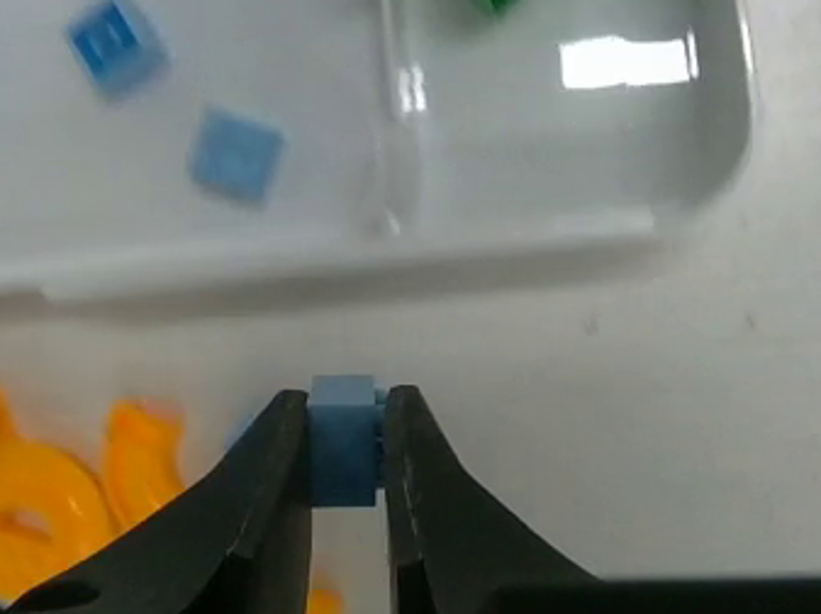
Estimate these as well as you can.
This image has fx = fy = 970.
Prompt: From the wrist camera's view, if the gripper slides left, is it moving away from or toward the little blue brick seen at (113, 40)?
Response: toward

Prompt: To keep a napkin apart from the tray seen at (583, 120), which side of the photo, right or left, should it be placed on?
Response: left

